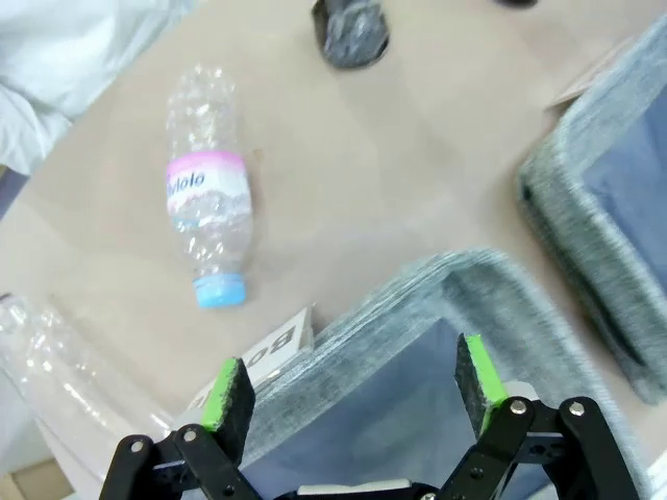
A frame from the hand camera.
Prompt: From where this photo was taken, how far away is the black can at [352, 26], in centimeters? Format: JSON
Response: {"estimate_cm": 22.1}

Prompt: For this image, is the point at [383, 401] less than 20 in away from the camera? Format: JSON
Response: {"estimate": true}

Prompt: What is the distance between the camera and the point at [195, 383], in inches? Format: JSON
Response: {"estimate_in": 10.4}

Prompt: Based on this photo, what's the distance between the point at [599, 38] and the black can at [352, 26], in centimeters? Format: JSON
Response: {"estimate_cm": 23.2}

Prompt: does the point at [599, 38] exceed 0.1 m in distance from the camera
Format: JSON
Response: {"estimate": true}

